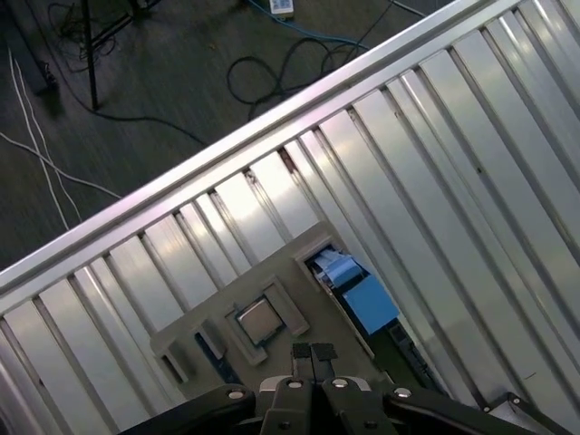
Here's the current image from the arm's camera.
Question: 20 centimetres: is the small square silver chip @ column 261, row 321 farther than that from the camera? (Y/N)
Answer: Y.

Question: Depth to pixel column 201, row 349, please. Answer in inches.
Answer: Its depth is about 12 inches.

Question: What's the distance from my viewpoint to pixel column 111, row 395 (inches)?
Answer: 14 inches.

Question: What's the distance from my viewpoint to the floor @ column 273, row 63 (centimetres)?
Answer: The depth is 120 centimetres.

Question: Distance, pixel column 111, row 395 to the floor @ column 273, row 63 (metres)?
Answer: approx 1.11 metres

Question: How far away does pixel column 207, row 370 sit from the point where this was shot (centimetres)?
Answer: 34 centimetres or so.

